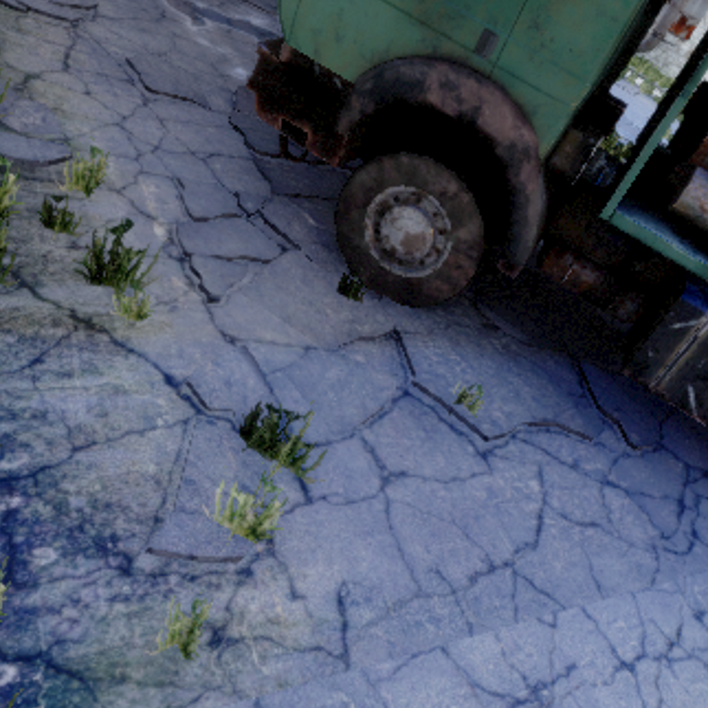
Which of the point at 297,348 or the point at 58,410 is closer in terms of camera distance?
the point at 58,410

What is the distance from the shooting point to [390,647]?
3430mm

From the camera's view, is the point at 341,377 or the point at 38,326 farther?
the point at 341,377

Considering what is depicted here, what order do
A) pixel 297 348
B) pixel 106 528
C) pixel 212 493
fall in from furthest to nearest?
1. pixel 297 348
2. pixel 212 493
3. pixel 106 528

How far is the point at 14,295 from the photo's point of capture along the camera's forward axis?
13.9ft

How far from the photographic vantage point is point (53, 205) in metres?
5.04

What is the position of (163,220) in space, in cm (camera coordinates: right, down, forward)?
(-141, -102, 543)

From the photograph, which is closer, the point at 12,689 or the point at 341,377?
the point at 12,689

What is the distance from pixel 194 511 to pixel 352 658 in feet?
3.29

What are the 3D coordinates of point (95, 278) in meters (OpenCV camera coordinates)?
(-1.58, -0.49, 4.53)

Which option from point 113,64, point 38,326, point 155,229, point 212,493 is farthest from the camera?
point 113,64

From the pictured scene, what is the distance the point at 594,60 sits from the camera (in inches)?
170

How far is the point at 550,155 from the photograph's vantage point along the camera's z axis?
15.9 ft

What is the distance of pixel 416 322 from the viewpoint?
5.66 metres

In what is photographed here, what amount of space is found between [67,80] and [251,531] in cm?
502

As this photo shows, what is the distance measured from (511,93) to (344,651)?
11.7 ft

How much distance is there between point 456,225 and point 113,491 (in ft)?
10.1

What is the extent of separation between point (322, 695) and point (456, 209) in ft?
11.2

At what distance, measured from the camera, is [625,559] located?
4.52 metres

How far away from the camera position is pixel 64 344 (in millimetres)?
4105

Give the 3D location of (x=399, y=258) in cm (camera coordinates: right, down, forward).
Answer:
(38, -77, 555)

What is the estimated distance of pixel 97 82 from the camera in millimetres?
6779

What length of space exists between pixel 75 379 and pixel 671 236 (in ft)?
12.4
